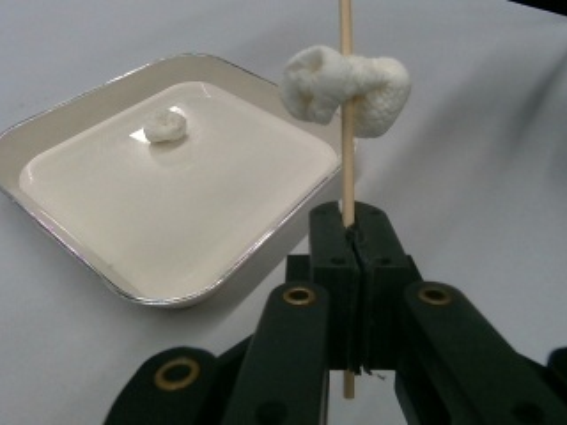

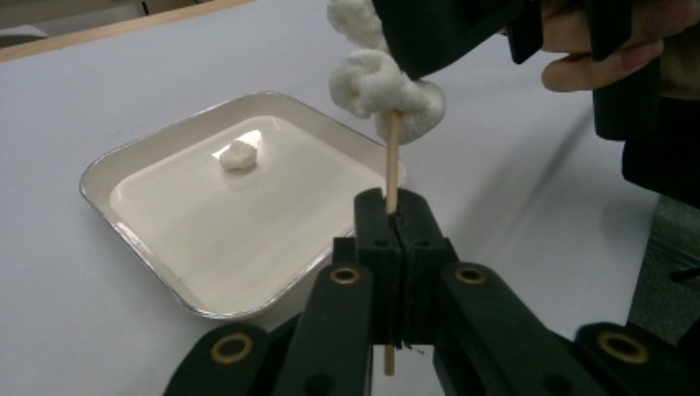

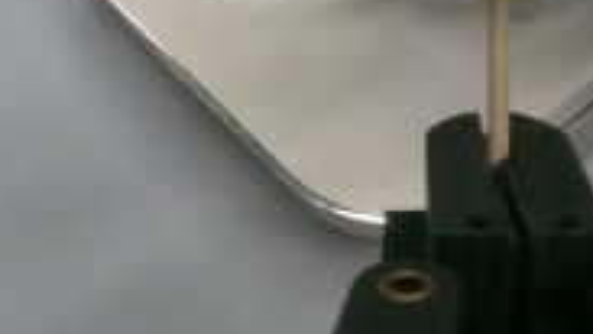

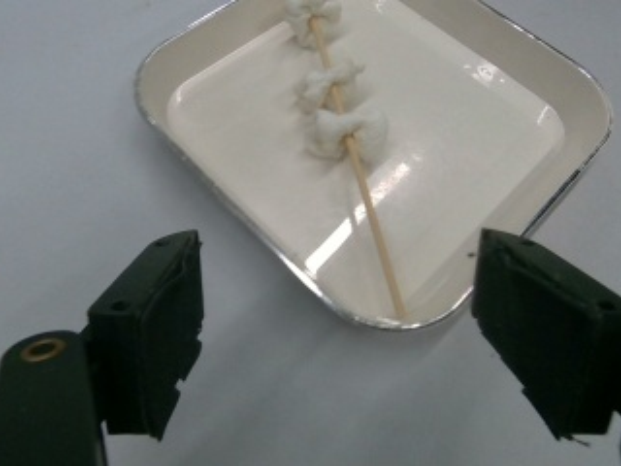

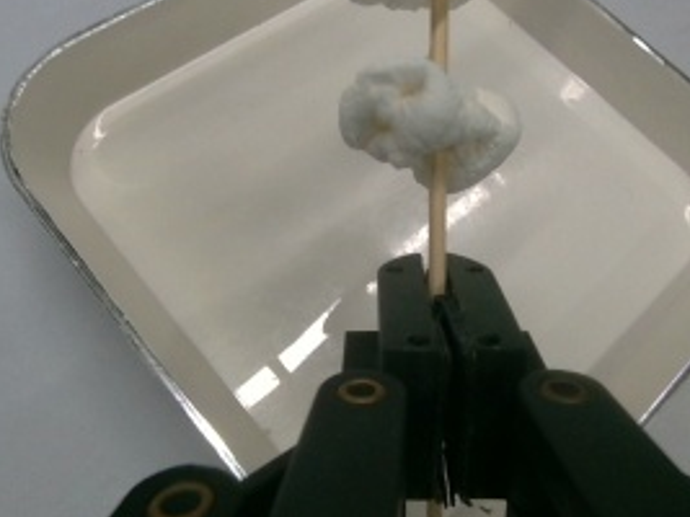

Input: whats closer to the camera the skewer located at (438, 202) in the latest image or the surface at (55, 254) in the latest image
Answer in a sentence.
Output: The skewer located at (438, 202) in the latest image sits closer.
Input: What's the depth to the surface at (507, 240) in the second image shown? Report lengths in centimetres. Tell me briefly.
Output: 20.9 centimetres from the camera.
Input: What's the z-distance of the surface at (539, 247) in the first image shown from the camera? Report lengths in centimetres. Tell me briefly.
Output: 18.7 centimetres.
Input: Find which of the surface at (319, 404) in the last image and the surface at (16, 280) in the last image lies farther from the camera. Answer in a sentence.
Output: It's the surface at (16, 280) in the last image.
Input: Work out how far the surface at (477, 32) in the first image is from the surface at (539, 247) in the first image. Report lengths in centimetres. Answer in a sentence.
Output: I get 25.5 centimetres.
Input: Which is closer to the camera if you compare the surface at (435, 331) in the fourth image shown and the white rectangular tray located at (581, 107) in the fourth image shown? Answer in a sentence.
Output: The surface at (435, 331) in the fourth image shown sits closer.
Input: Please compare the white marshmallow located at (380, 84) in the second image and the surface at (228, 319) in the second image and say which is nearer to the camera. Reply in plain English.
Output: The white marshmallow located at (380, 84) in the second image, it seems.
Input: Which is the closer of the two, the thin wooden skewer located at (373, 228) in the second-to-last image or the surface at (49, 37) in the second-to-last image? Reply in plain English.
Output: Going with the thin wooden skewer located at (373, 228) in the second-to-last image.
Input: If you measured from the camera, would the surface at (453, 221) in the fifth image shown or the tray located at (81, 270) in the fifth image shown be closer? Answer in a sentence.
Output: The tray located at (81, 270) in the fifth image shown is the nearer one.
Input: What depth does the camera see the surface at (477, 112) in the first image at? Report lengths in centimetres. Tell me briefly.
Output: Looks like 26.3 centimetres.
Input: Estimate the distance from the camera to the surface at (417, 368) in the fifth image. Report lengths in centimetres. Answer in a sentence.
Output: The surface at (417, 368) in the fifth image sits about 7.9 centimetres away.
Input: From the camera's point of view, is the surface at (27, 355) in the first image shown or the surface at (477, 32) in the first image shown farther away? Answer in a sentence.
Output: The surface at (477, 32) in the first image shown is farther.
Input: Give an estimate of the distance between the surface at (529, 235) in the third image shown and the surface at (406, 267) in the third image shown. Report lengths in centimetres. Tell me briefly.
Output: Approximately 1.5 centimetres.
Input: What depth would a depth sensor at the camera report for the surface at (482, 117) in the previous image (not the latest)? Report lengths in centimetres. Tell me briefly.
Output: About 18.4 centimetres.
